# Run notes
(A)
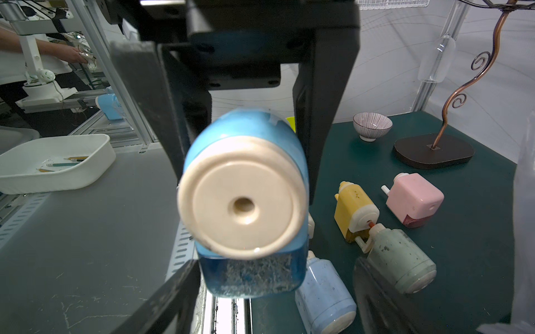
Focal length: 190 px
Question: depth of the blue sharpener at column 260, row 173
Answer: ~0.059 m.

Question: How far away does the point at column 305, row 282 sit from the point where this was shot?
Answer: ~0.234 m.

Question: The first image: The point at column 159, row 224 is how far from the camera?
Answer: ~0.394 m.

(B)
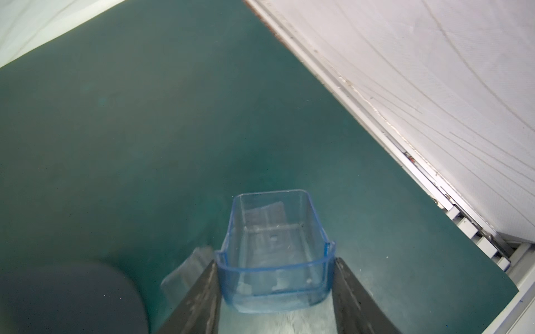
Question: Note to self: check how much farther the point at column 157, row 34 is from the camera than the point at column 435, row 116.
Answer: ~0.092 m.

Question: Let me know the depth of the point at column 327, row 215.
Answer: ~0.253 m.

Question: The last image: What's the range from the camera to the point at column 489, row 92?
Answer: ~0.193 m.

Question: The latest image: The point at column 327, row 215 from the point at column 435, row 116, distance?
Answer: ~0.194 m.

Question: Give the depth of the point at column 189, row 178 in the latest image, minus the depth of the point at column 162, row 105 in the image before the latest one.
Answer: 0.194 m.

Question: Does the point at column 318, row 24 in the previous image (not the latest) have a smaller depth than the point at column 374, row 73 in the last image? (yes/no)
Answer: Yes.

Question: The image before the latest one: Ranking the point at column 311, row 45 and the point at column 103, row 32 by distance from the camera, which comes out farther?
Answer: The point at column 103, row 32.

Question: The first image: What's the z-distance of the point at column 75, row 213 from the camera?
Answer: ~0.420 m.

